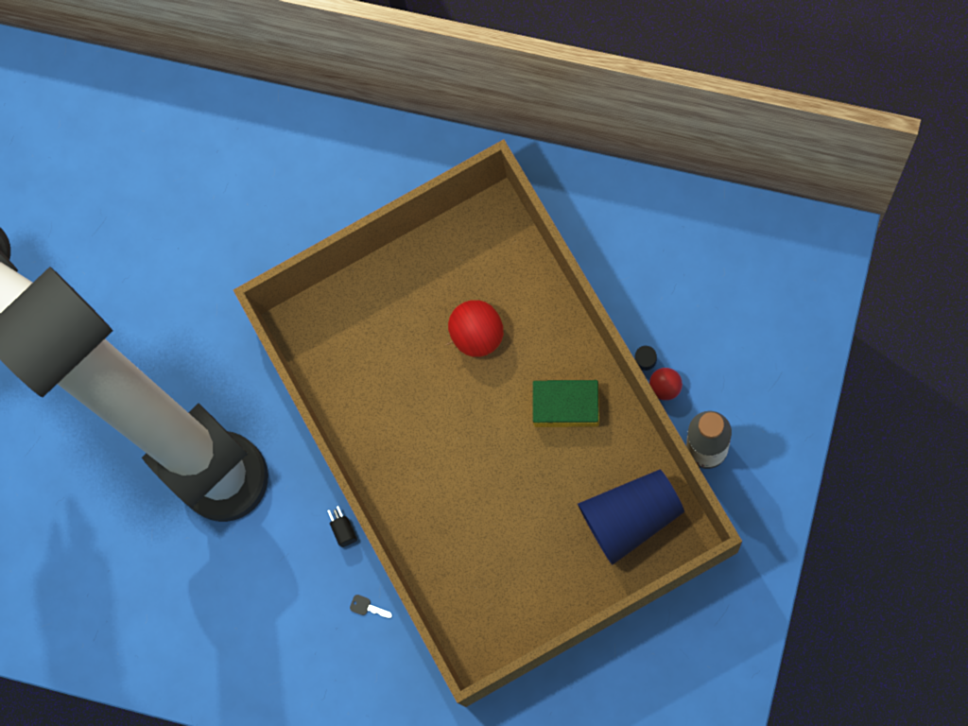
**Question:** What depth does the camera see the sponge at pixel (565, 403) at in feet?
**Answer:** 8.3 ft

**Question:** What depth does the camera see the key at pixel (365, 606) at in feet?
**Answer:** 8.3 ft

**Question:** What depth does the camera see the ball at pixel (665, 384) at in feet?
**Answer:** 8.3 ft

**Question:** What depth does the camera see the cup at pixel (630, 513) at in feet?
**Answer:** 8.0 ft

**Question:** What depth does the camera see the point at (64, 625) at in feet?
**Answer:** 8.4 ft

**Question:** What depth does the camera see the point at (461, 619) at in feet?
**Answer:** 8.3 ft

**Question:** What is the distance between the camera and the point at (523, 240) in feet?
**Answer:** 8.6 ft

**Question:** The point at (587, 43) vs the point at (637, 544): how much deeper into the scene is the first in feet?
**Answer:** 3.5 ft

